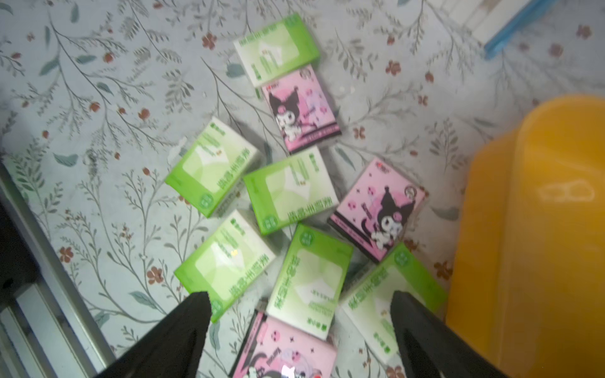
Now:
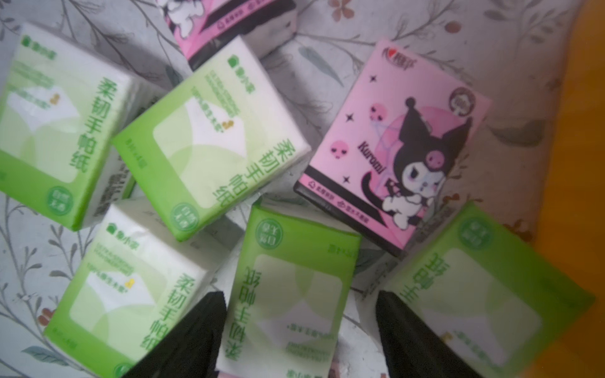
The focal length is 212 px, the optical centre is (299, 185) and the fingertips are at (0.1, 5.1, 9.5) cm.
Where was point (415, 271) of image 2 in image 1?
[372, 276]
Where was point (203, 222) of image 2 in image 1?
[278, 227]
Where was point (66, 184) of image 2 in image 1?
[212, 193]
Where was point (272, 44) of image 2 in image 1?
[325, 145]
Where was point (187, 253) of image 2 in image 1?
[266, 243]
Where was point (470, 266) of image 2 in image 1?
[398, 276]
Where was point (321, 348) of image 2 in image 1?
[327, 307]
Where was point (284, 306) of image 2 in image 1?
[310, 279]
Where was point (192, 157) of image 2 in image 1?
[281, 194]
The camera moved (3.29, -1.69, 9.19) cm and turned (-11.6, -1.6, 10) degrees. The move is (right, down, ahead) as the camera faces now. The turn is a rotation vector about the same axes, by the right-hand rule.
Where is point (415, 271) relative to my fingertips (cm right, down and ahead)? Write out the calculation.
Match in image 1: (372, 276)
Lens distortion: small, but non-square pixels can throw off triangulation
Estimated depth ~ 9.0 cm
Right of the camera ~ 4.9 cm
Down from the camera ~ 3.4 cm
From the fingertips = (right, down, depth) - fingertips = (4.9, 3.4, 9.0) - (0.1, 5.1, 9.5) = (4.8, -1.7, -0.5) cm
Between the fingers? maybe
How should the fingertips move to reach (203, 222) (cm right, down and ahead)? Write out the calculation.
Match in image 1: (278, 227)
Lens distortion: small
Corrected for the turn = (278, 227) rotated by (11.6, 1.6, -10) degrees = (288, 186)
Shift in x = 288 - 203 = 85 px
Pixels from centre = 288 - 299 = -11 px
Depth = (focal length * move right - pixels from centre * move ahead) / shift = (212 * 3.29 - (-11) * 9.19) / 85 = (697.48 - (-101.09)) / 85 = 798.57 / 85 = 9.4 cm
Right of the camera = (x - centre x) * depth / focal length = (203 - 299) * 9.4 / 212 = -4.3 cm
Down from the camera = (y - centre y) * depth / focal length = (222 - 185) * 9.4 / 212 = 1.6 cm
From the fingertips = (right, down, depth) - fingertips = (-4.3, 1.6, 9.4) - (0.1, 5.1, 9.5) = (-4.4, -3.5, -0.1) cm
Between the fingers? no
